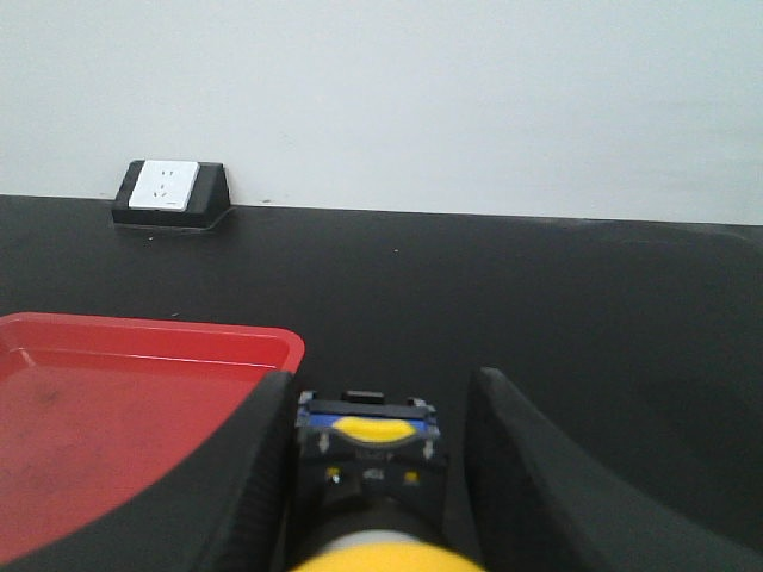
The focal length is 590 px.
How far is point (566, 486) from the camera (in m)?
0.078
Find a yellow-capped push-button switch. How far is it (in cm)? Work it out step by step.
Pixel: (366, 429)
Endpoints: (333, 427), (413, 433)
Span in pixels = √((413 − 333)² + (433 − 427)²) = 80 px
Real span ≈ 1.3 cm
Distance = focal length × real span / span in pixels = 590 × 1.3 / 80 = 9.6 cm
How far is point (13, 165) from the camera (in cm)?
95.6
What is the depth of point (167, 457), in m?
0.465
